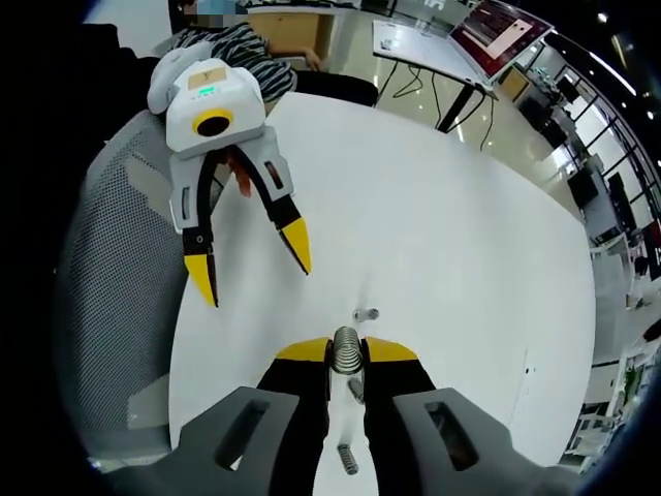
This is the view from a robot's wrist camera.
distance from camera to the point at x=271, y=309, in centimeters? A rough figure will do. 24 centimeters.
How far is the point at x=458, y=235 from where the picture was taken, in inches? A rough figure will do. 12 inches.
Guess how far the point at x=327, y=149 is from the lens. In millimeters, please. 335 millimeters.
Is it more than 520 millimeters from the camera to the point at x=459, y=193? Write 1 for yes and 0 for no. 0
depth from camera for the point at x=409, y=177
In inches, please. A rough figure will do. 13 inches.
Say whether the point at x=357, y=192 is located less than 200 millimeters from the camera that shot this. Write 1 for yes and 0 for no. 0
